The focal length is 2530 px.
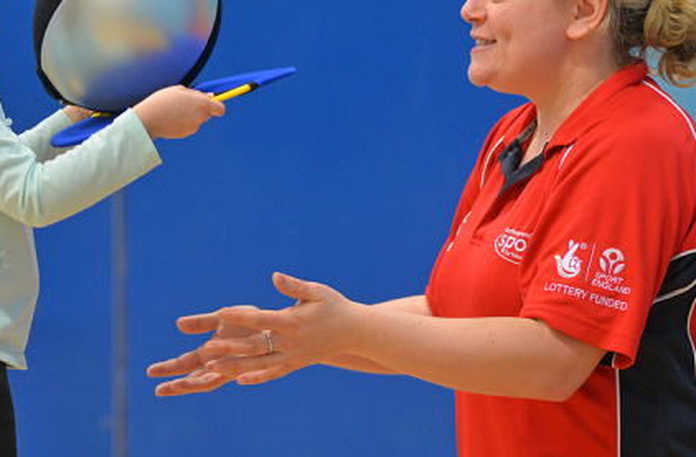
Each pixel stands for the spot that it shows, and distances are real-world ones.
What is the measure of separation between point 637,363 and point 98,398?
522 cm

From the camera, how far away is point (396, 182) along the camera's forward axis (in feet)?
25.2

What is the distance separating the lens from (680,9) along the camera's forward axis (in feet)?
9.26

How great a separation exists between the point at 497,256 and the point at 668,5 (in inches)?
13.5

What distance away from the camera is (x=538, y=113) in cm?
316

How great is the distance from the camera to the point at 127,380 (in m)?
7.82

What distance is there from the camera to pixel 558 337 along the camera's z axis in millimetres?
2599

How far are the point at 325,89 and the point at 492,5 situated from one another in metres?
4.66

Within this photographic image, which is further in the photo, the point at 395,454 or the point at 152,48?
the point at 395,454

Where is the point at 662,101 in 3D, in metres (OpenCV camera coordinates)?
(0.35, -0.14, 2.80)

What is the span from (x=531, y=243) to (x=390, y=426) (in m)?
4.97

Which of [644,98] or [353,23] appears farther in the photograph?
[353,23]

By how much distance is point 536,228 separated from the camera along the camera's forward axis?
9.00 ft

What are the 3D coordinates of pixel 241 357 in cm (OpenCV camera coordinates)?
(-11, 13, 257)

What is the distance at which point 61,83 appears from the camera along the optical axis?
10.1ft

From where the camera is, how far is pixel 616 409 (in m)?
2.74

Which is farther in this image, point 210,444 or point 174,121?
point 210,444

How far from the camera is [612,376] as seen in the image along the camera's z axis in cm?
274

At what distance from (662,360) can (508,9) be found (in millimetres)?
511

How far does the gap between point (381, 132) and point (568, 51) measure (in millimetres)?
4678

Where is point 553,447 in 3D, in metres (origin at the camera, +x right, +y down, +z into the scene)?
(0.23, 0.24, 2.80)
